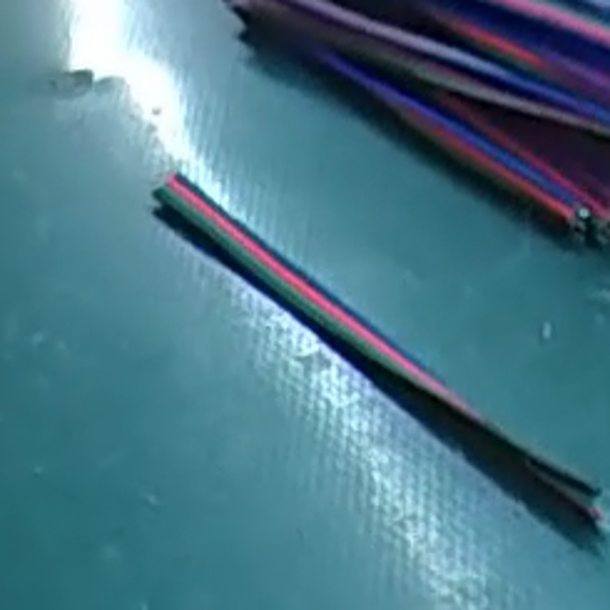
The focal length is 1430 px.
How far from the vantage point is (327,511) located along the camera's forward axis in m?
0.194

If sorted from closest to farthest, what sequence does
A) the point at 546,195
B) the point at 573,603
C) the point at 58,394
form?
the point at 573,603
the point at 58,394
the point at 546,195

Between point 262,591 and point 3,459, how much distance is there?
0.144 ft

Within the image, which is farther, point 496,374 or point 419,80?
point 419,80

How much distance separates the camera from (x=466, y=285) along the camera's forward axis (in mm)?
228

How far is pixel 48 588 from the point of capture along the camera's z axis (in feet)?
0.615

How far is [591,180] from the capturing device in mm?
237

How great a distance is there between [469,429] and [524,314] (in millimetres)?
27

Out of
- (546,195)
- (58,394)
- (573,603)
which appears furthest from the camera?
(546,195)

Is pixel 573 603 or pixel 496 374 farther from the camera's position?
pixel 496 374

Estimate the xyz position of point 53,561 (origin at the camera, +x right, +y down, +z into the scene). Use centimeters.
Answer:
(-3.4, 3.5, 19.0)

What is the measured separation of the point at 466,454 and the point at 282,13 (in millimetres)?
109

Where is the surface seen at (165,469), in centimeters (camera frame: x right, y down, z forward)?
(-2.0, 2.3, 20.0)

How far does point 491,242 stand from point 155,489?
0.072 meters

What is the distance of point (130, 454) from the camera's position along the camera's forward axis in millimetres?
203

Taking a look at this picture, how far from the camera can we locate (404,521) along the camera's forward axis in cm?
19.3

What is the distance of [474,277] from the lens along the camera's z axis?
0.229 meters

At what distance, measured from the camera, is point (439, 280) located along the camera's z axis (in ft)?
0.751

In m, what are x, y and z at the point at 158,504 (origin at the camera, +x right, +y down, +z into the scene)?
(-0.020, 0.027, 0.196)

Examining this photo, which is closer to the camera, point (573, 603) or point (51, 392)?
point (573, 603)

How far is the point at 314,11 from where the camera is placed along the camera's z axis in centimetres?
27.2
